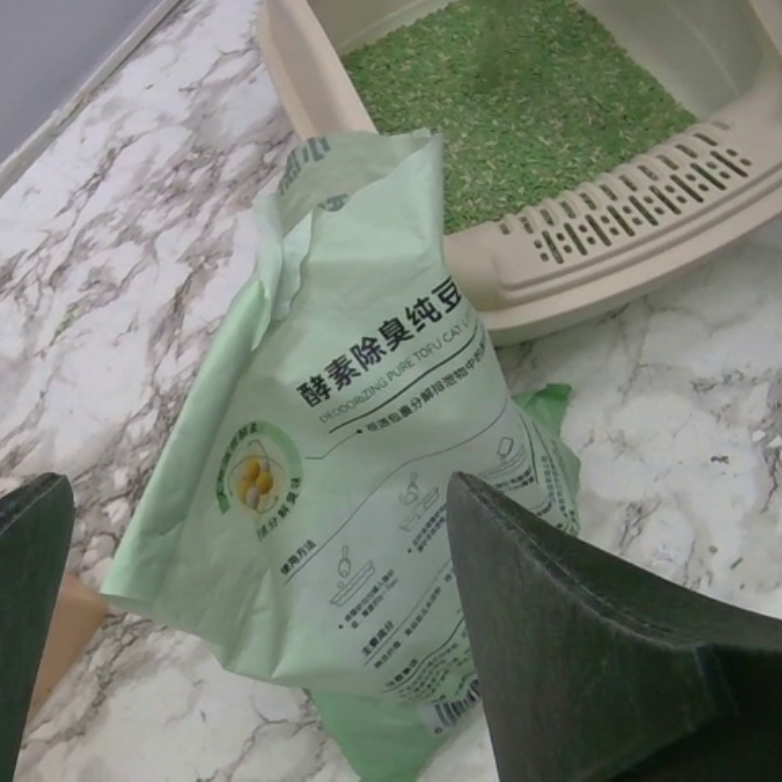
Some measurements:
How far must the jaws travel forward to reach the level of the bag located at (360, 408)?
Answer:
9.7cm
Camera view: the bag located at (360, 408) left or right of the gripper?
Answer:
right
